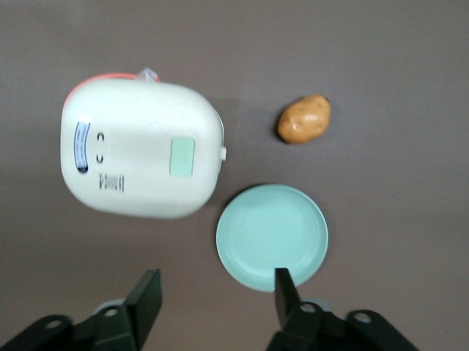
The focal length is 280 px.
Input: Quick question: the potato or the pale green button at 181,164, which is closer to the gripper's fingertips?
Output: The pale green button
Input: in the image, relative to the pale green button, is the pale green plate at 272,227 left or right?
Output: Right
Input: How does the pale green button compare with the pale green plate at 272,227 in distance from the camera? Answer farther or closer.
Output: Closer
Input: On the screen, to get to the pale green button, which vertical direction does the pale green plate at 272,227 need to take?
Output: Up
